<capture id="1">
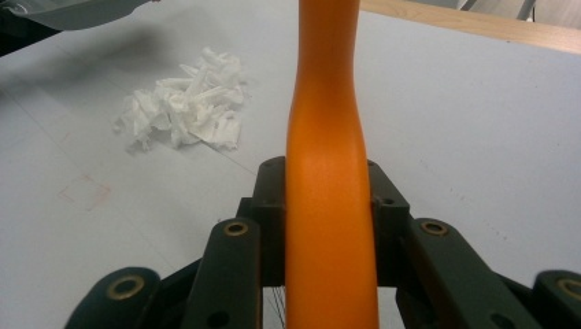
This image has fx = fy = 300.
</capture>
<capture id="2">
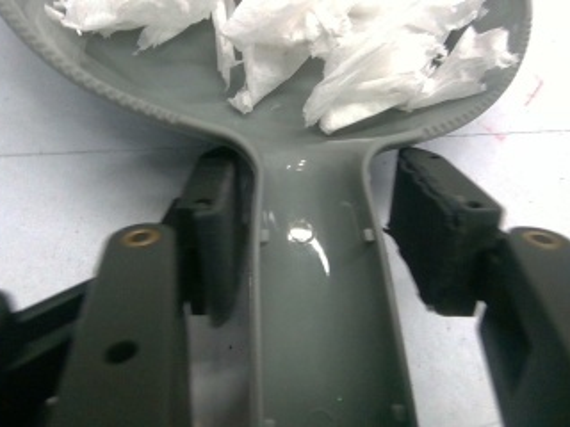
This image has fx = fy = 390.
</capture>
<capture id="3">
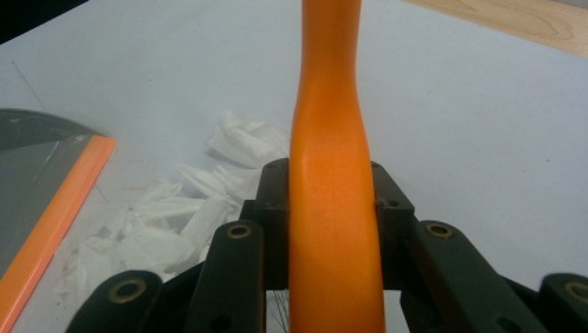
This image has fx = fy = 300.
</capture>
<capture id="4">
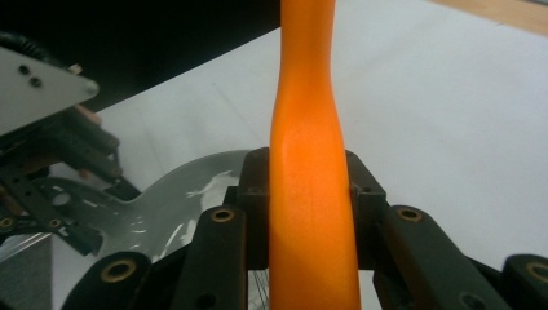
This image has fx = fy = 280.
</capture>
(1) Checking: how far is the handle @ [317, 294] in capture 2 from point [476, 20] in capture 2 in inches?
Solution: Approx. 3.8 inches.
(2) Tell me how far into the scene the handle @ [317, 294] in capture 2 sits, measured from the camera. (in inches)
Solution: Approx. 3.2 inches.
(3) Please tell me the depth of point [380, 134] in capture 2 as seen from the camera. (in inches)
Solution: Approx. 4.0 inches.
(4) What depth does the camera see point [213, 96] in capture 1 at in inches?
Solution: Approx. 11.4 inches.
